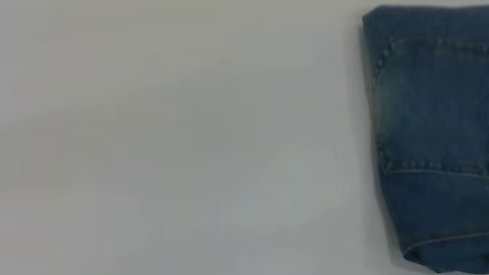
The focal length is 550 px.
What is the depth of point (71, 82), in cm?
48.2
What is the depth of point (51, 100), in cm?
47.7
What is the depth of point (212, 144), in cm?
48.2
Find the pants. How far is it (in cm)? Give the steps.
Position in the image: (473, 132)
Endpoints: (462, 7), (462, 271)
Span in pixels = 271 - 7 = 264 px
True span ~ 23.4 cm
Distance = focal length * true span / span in pixels = 550 * 23.4 / 264 = 48.8 cm
